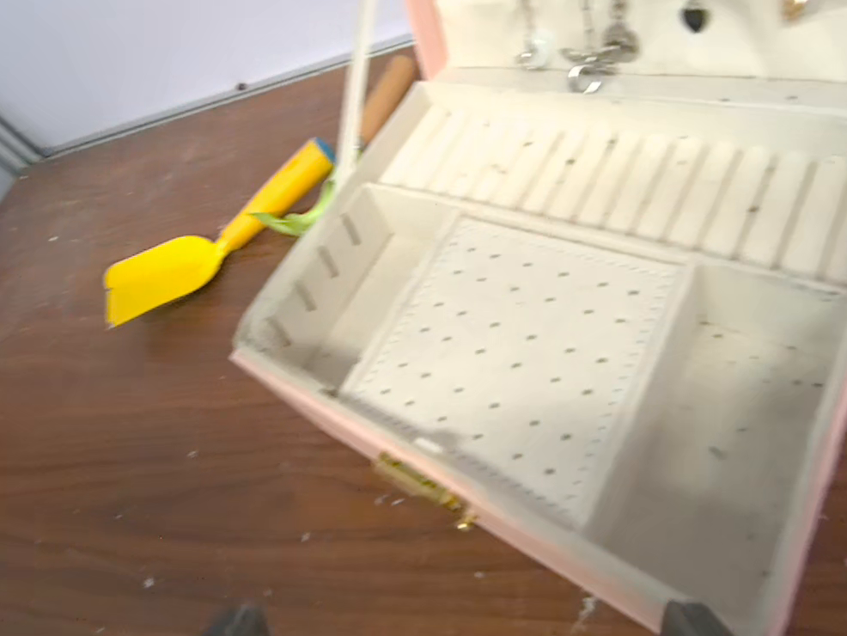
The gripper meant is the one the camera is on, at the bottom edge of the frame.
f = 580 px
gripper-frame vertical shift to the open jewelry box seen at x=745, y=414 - 5.3 cm down.
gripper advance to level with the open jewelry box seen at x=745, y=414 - 12.1 cm.
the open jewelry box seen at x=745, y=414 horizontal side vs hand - Right.
